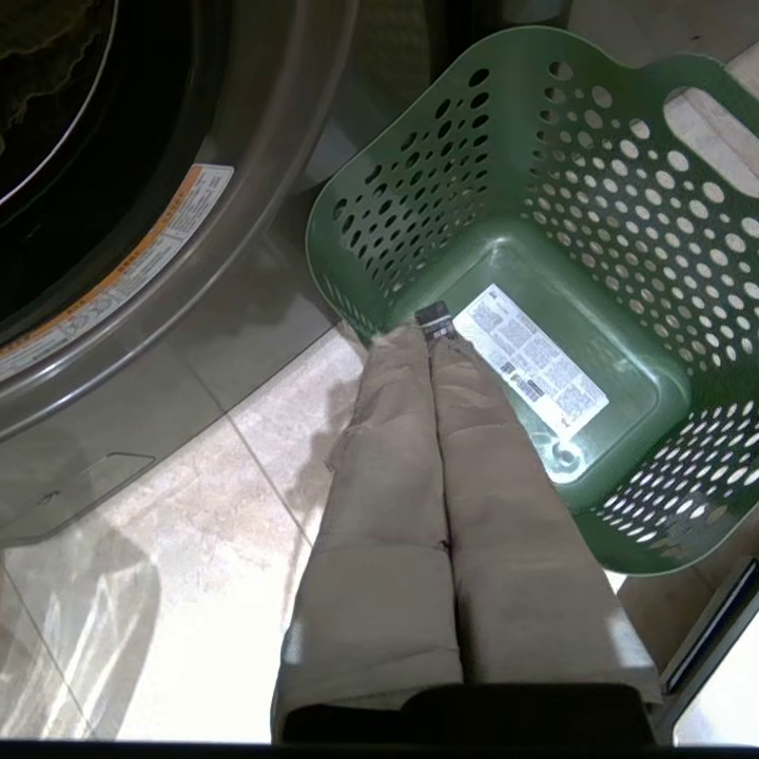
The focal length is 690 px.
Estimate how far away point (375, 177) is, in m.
0.559
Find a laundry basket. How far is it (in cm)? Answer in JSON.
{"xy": [529, 203], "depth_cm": 74.0}
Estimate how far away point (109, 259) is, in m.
0.470
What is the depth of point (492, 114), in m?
0.602
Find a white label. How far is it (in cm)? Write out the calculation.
Pixel: (548, 381)
Edges: (471, 304), (588, 421)
Apparent size = √((588 - 471)² + (421 - 304)²) = 165 px
Real size ≈ 18.7 cm
Depth = focal length · real size / apparent size = 690 · 18.7 / 165 = 78.2 cm
